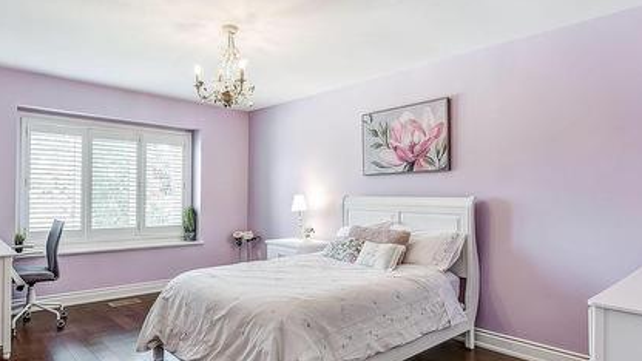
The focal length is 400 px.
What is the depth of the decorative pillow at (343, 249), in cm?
347.3
